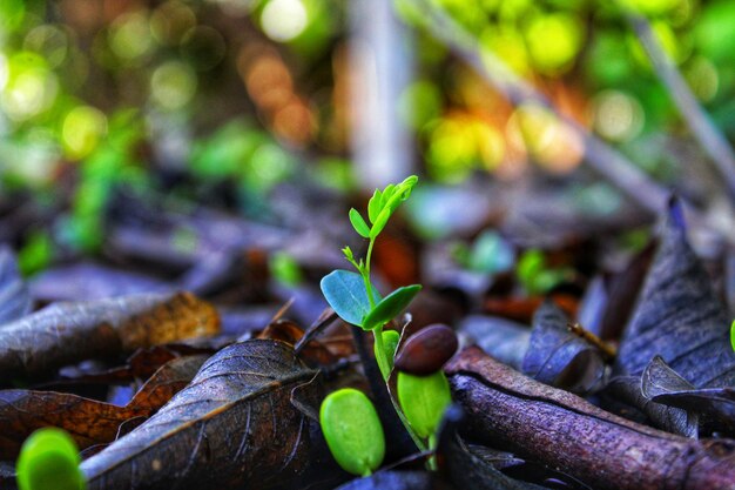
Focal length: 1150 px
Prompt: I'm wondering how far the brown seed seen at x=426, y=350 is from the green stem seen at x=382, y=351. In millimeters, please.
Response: 13

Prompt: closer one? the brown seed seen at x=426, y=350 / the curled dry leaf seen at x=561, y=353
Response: brown seed

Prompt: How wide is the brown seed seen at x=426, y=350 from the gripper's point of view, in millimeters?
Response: 8

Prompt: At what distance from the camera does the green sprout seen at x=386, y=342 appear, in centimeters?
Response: 22.8

